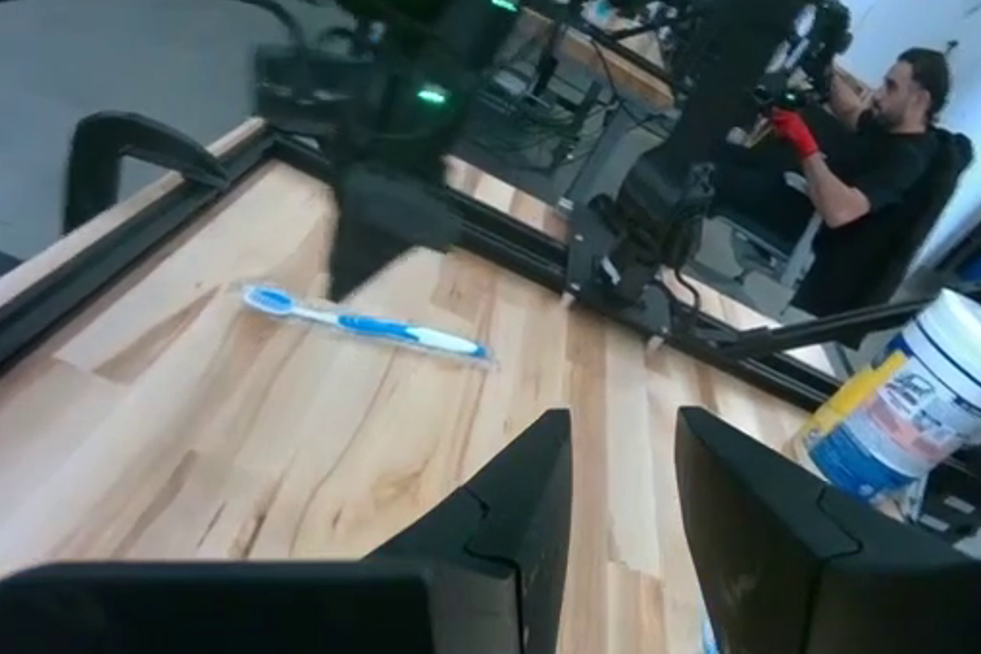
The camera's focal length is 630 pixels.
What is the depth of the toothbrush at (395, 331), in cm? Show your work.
Real span ≈ 18.6 cm
Edge pixels: (243, 293), (487, 354)
Apparent span = √((487 − 243)² + (354 − 293)²) = 252 px
Distance = focal length × real span ÷ apparent span = 630 × 18.6 ÷ 252 = 46.5 cm
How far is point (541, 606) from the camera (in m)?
0.070
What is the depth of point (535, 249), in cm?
66.7
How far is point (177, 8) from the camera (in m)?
2.512
